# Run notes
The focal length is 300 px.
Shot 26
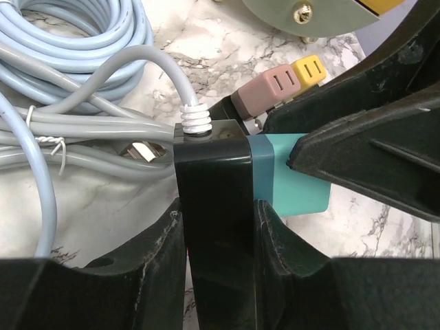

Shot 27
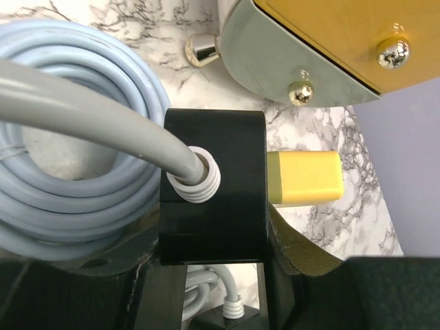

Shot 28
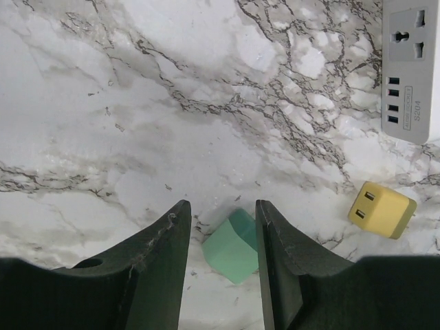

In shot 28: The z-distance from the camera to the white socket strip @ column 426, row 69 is 19.4 cm.
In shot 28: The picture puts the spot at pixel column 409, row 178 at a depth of 27.8 cm.
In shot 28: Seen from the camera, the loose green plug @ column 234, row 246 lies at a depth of 22.4 cm.
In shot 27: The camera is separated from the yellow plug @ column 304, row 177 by 14.5 cm.
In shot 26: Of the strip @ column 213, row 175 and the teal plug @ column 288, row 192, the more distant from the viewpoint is the teal plug.
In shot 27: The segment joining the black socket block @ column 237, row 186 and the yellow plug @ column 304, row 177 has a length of 6.0 cm.
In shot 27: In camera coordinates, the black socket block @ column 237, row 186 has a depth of 9.7 cm.
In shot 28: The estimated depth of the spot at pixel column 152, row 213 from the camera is 22.6 cm.
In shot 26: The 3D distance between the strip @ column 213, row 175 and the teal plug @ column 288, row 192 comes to 5.0 cm.
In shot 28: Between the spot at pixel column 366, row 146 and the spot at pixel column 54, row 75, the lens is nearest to the spot at pixel column 54, row 75.
